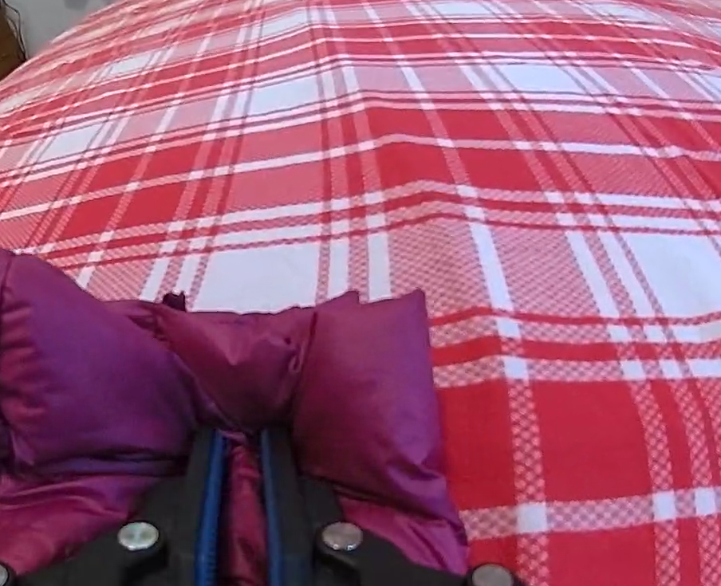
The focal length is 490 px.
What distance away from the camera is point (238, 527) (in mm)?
88

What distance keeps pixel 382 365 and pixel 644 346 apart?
0.320ft

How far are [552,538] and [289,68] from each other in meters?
0.339

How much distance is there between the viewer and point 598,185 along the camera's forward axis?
20.3 cm

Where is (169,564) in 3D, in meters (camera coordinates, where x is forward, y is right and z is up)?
(0.066, -0.029, -0.044)

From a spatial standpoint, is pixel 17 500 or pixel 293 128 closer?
pixel 17 500

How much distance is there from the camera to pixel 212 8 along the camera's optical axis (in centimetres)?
58.6

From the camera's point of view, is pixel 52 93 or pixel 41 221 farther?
pixel 52 93

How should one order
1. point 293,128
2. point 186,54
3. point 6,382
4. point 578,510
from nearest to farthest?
point 6,382 → point 578,510 → point 293,128 → point 186,54

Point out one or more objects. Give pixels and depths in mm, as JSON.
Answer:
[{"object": "plaid bed", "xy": [576, 177], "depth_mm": 208}]

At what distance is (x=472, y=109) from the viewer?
0.260 meters

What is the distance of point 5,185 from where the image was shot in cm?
28.6

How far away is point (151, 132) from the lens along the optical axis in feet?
0.967

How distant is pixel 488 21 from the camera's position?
0.382m

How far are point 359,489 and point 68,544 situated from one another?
0.199 feet

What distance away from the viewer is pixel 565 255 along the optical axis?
0.572 ft

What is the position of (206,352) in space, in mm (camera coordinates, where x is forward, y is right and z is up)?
(101, -33, -13)

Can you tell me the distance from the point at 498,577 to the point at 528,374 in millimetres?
79
